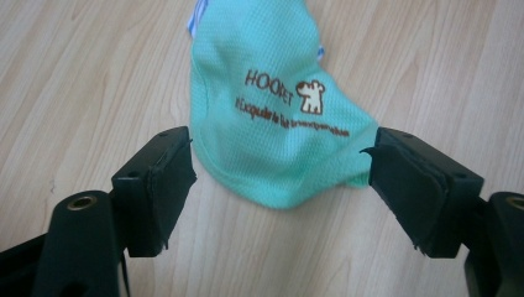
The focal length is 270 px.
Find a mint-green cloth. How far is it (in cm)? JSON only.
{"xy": [281, 131], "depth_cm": 16.8}
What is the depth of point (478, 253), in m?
0.07
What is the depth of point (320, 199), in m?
0.18
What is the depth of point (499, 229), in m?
0.06
